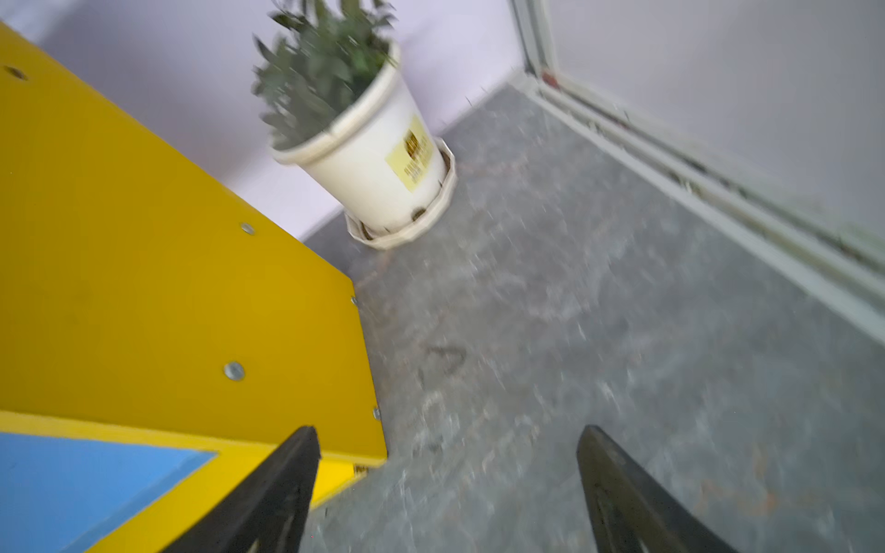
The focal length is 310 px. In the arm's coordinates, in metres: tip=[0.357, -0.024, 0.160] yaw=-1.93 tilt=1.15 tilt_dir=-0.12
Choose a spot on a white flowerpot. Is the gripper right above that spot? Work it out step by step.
White flowerpot: pixel (373, 158)
Spot straight below the gripper: (552, 474)
Error right in the picture ≈ -0.101 m
Error up in the picture ≈ 0.246 m
Picture right, in the arm's axes = (cos(yaw), sin(yaw)) = (cos(-1.93), sin(-1.93)) = (-0.352, -0.936)
Picture up, in the arm's axes = (-sin(yaw), cos(yaw)) = (0.936, -0.352)
Move = error right * picture right + error up * picture up = -0.101 * (-0.352, -0.936) + 0.246 * (0.936, -0.352) = (0.266, 0.008) m
Goal = tip + move = (0.357, -0.024) + (0.266, 0.008) = (0.623, -0.016) m
Length of the move = sqrt(0.266^2 + 0.008^2) = 0.266 m
Lined up (within 0.02 m)? 0.266 >= 0.02, so no
